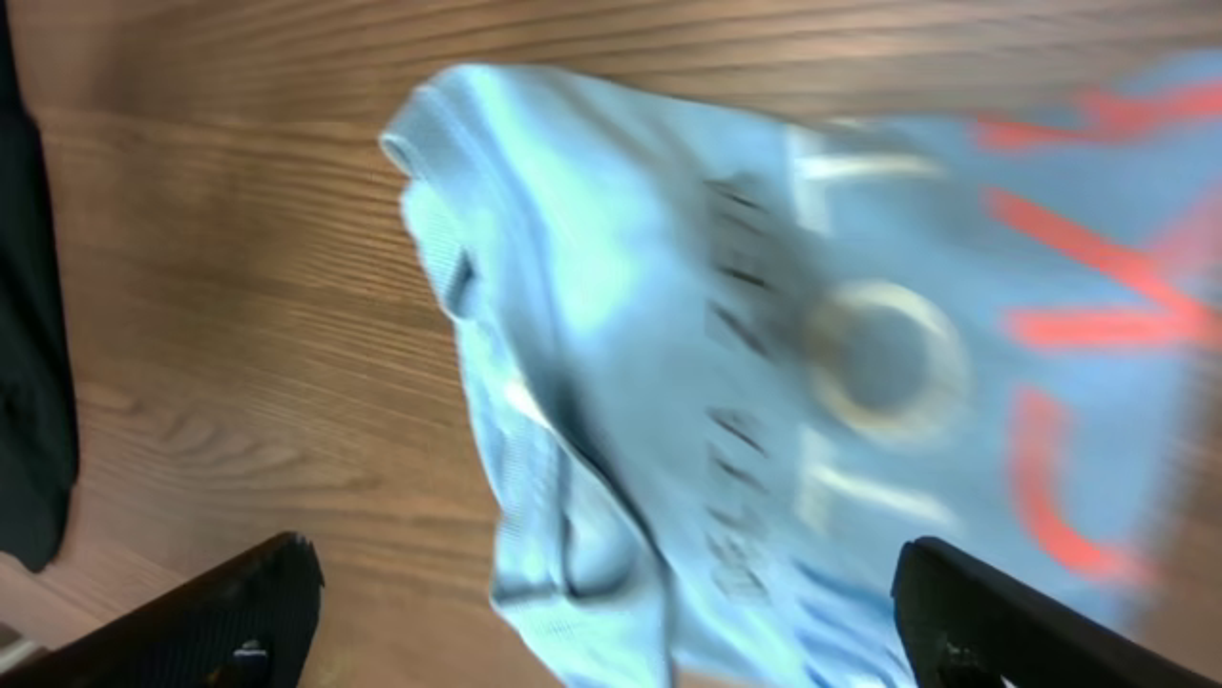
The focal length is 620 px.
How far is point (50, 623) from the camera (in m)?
0.488
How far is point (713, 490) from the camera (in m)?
0.223
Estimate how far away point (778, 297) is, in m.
0.203
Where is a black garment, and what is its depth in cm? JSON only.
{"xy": [35, 375], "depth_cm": 38.4}
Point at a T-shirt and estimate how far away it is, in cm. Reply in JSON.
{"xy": [833, 333], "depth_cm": 20.1}
